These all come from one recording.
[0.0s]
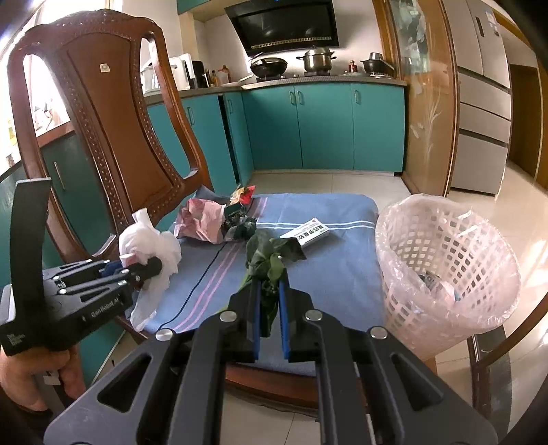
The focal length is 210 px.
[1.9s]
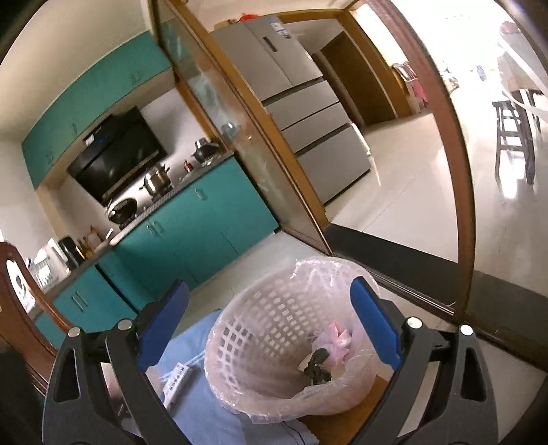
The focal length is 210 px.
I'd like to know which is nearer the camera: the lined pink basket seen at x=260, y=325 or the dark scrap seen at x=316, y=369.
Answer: The dark scrap.
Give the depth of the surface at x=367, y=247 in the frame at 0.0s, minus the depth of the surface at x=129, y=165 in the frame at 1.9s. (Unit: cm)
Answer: -132 cm.
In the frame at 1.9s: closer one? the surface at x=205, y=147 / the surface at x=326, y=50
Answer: The surface at x=205, y=147.
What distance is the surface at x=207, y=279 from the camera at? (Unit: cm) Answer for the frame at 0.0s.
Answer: 31 cm.
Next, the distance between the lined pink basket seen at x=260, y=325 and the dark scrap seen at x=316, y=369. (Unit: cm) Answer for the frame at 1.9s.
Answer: 15 cm.
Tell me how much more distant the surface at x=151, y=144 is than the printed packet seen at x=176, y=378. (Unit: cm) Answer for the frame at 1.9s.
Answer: 135 cm.
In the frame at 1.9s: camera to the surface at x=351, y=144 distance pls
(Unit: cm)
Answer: 170 cm.
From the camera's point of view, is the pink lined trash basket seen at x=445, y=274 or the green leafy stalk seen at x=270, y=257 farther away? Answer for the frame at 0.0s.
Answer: The pink lined trash basket.
